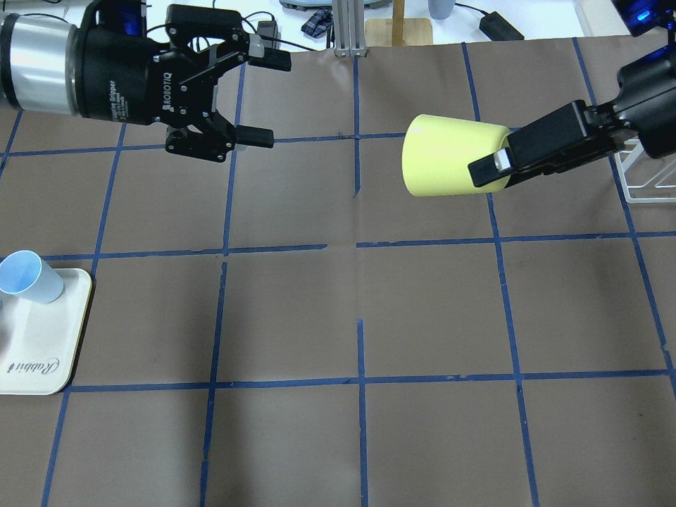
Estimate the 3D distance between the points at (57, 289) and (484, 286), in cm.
74.2
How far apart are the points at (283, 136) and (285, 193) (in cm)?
13.2
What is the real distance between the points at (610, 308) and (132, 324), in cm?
80.3
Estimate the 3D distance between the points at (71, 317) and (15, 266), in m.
0.12
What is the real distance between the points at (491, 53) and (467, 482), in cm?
83.6
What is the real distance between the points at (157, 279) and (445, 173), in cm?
62.3
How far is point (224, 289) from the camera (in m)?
0.86
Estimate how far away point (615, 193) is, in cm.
89.9
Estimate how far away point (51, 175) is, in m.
0.99
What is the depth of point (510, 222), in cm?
88.7
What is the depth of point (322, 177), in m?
0.95
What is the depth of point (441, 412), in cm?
75.9
